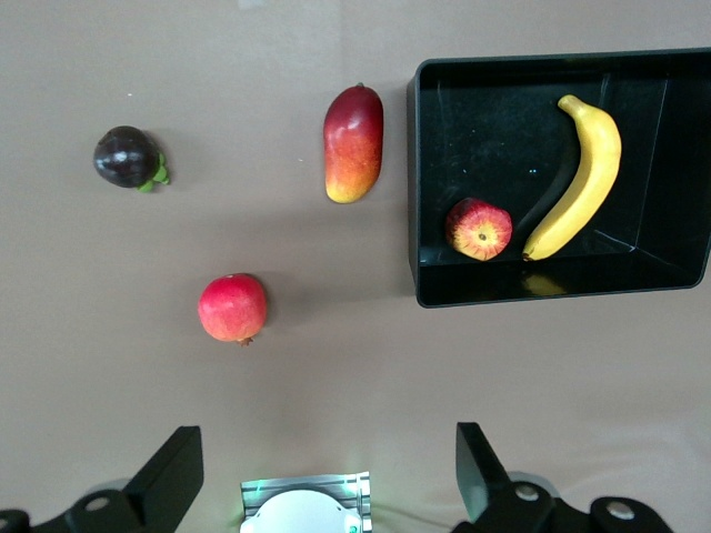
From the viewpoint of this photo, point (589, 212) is 49 cm away.
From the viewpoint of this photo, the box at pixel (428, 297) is 47 cm away.
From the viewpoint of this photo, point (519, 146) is 50 cm away.
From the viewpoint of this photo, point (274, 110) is 47 cm away.
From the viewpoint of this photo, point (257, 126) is 47 cm away.
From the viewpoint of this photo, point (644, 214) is 54 cm away.
